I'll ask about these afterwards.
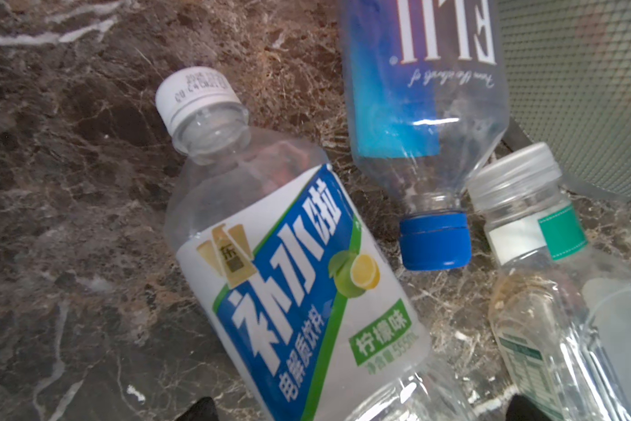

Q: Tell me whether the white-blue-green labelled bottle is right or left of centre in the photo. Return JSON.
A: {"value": "right"}
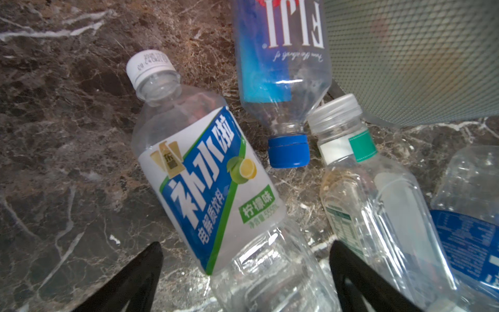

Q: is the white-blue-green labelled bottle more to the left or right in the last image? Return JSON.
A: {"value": "right"}
